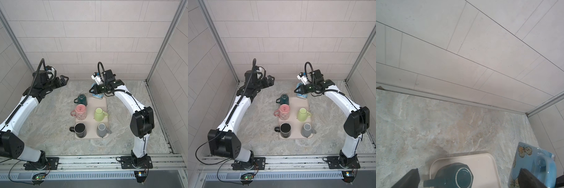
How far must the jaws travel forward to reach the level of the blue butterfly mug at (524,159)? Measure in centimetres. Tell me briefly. Estimated 13.1 cm.
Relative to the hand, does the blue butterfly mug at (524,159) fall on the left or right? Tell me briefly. Looks like right.
